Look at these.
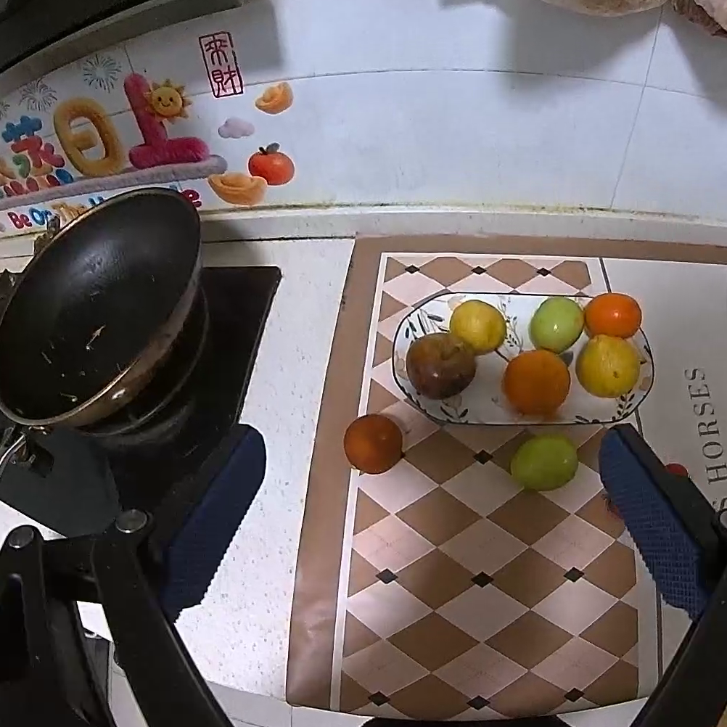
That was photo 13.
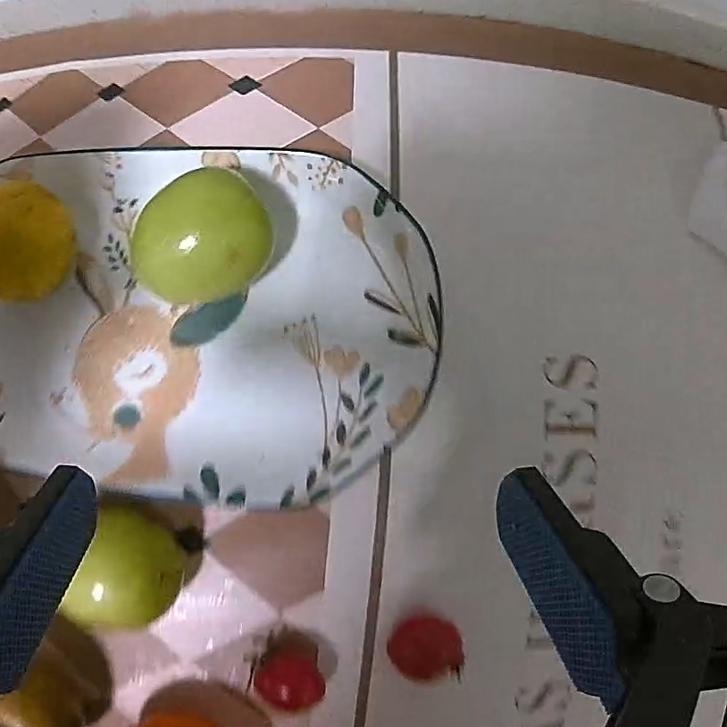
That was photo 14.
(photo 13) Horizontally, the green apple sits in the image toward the right.
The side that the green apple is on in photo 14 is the left.
